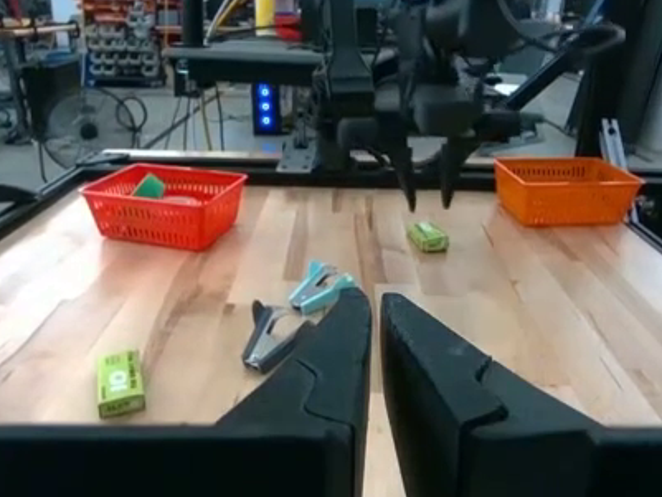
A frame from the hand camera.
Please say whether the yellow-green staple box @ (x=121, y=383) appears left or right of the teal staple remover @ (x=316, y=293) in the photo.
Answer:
Left
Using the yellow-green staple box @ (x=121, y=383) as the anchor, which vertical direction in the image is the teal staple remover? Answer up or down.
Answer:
Up
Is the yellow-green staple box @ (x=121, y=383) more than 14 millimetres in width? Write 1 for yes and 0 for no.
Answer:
1
